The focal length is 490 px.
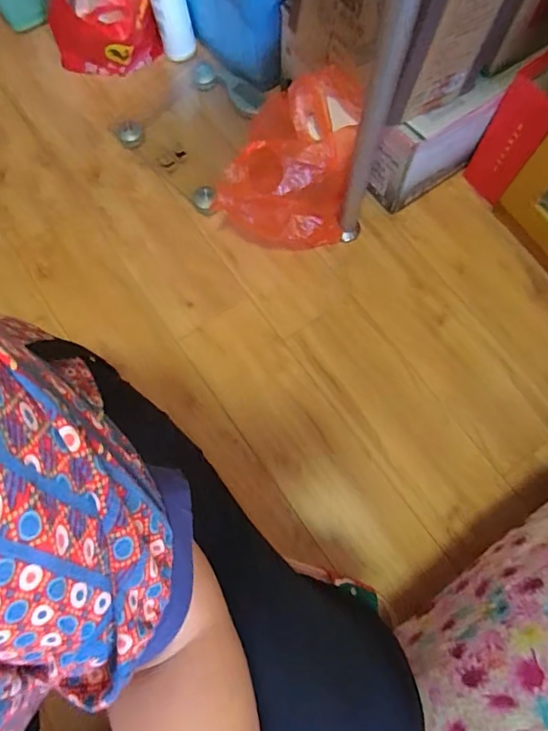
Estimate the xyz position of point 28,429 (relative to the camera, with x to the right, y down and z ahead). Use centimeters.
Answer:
(-9.0, 2.3, 17.8)

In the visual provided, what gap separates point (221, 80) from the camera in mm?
1053

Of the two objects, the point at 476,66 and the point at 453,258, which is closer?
the point at 476,66

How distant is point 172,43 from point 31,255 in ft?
1.824

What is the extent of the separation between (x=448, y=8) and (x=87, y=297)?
2.540ft

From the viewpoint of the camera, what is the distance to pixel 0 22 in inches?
46.04

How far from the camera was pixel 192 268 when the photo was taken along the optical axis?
0.961 m

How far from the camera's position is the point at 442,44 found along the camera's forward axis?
0.687 metres

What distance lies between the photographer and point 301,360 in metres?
0.904

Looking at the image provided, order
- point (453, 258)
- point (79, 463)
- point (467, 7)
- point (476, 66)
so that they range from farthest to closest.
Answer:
point (453, 258)
point (476, 66)
point (467, 7)
point (79, 463)

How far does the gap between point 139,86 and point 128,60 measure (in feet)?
0.269

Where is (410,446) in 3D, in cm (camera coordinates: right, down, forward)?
(24.1, 14.4, 86.7)

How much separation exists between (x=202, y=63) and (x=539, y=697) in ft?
4.005

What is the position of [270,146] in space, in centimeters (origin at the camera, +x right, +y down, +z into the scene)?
(-0.6, -35.8, 79.8)

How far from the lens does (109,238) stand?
3.351ft

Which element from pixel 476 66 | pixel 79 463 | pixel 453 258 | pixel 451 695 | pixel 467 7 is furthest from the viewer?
pixel 453 258

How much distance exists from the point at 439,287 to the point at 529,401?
26.9cm

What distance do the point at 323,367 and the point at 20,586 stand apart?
756 millimetres

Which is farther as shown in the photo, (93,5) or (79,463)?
(93,5)

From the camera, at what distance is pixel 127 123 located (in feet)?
3.353

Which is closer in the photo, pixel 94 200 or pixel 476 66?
pixel 476 66

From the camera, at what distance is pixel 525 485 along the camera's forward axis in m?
0.870

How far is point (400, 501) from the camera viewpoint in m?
0.827
